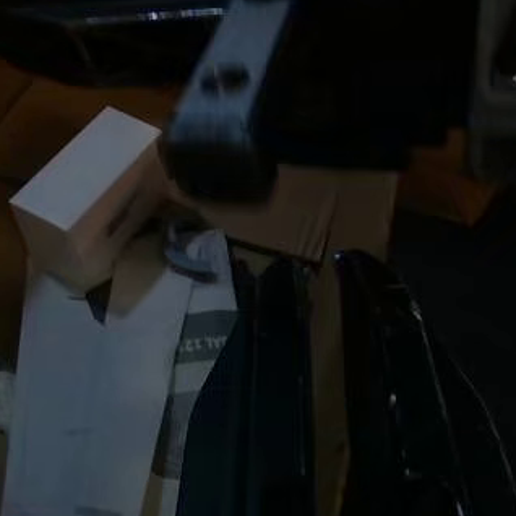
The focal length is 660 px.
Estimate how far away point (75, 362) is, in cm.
39.3
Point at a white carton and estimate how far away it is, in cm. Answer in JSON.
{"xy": [98, 190], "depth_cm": 39.8}
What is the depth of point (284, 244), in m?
0.478
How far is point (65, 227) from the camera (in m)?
0.380
